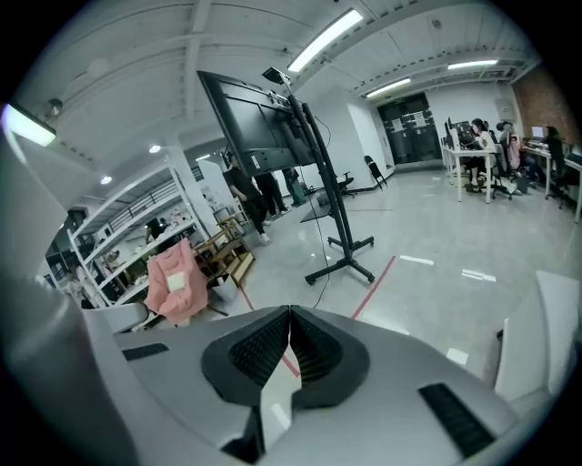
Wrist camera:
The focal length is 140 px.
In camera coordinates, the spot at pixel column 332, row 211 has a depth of 101.1 centimetres.
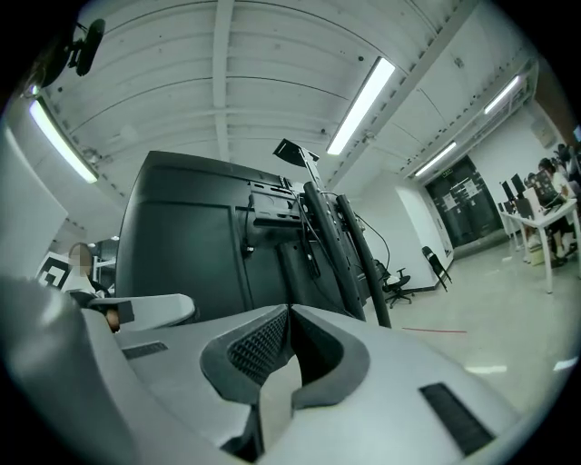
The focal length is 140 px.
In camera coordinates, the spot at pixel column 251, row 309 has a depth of 29.7 centimetres.
